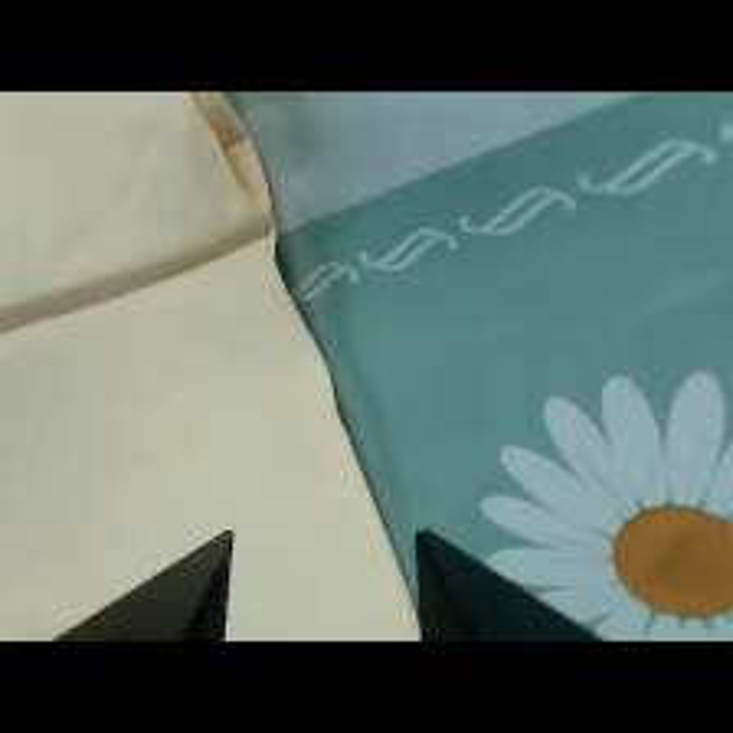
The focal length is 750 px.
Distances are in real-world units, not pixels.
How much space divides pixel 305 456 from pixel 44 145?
16.1 cm

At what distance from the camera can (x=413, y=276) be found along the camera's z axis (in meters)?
0.247

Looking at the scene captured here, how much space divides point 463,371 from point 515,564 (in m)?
0.068

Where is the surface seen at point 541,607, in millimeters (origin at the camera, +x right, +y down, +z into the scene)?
(44, 39, 147)

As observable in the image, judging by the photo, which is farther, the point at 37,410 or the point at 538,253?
the point at 37,410

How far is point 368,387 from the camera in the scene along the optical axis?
0.268 meters

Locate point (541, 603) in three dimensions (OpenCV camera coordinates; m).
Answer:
(0.045, 0.039, 0.150)

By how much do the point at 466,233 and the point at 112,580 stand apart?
0.206 metres

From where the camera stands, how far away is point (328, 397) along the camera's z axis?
26.9 cm

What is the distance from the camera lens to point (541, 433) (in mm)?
235

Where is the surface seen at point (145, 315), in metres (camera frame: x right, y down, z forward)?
(-0.068, -0.036, 0.296)

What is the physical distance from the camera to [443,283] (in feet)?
0.797

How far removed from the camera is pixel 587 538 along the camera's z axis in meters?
0.238

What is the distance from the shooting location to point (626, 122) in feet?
0.658

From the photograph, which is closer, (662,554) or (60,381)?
(662,554)

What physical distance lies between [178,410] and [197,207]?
0.256ft

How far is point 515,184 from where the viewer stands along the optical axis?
0.717ft

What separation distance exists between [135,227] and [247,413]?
3.39 inches

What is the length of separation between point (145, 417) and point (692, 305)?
0.199m

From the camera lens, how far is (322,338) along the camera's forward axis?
26.7cm
